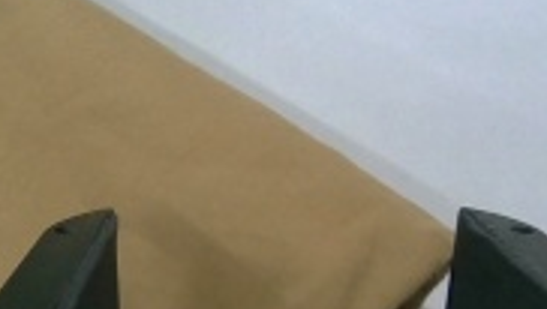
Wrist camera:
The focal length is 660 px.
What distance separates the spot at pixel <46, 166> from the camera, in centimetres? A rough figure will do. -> 16 centimetres
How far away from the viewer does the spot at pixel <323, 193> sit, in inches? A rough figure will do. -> 5 inches
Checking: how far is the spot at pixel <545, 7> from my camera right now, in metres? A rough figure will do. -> 0.18 metres
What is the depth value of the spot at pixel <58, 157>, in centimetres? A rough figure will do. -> 16 centimetres
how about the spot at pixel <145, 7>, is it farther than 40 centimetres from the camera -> No
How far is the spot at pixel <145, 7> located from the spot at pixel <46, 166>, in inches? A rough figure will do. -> 3 inches
